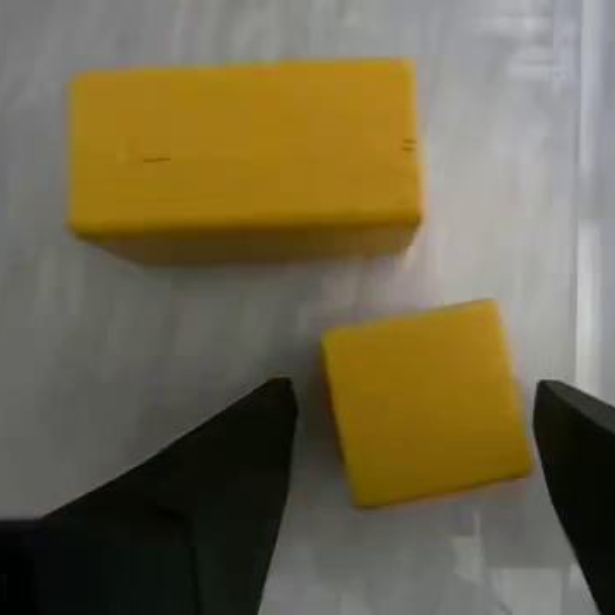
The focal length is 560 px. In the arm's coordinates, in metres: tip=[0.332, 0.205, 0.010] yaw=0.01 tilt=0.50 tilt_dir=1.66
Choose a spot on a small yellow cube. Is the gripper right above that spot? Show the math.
Small yellow cube: pixel (424, 400)
Going straight down, the gripper lands at: (413, 401)
Offset right in the image ≈ 0.001 m
Offset up in the image ≈ 0.001 m
Image right, in the arm's axes = (cos(yaw), sin(yaw)) = (cos(0.01), sin(0.01)) = (1.000, 0.010)
Image up, in the arm's axes = (-sin(yaw), cos(yaw)) = (-0.010, 1.000)
Move = offset right × image right + offset up × image up = 0.001 × (1.000, 0.010) + 0.001 × (-0.010, 1.000) = (0.001, 0.001) m
Target = tip + move = (0.332, 0.205) + (0.001, 0.001) = (0.333, 0.206) m
Distance to move = √(0.001² + 0.001²) = 0.001 m
Lined up (within 0.02 m)? 0.001 < 0.02, so yes
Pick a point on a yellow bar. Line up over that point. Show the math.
Yellow bar: pixel (243, 147)
Going straight down, the gripper lands at: (413, 401)
Offset right in the image ≈ -0.028 m
Offset up in the image ≈ 0.041 m
Image right, in the arm's axes = (cos(yaw), sin(yaw)) = (cos(0.01), sin(0.01)) = (1.000, 0.010)
Image up, in the arm's axes = (-sin(yaw), cos(yaw)) = (-0.010, 1.000)
Move = offset right × image right + offset up × image up = -0.028 × (1.000, 0.010) + 0.041 × (-0.010, 1.000) = (-0.028, 0.041) m
Target = tip + move = (0.332, 0.205) + (-0.028, 0.041) = (0.304, 0.246) m
Distance to move = √((-0.028)² + 0.041²) = 0.050 m
Lined up to begin with (within 0.02 m)? 0.050 ≥ 0.02, so no
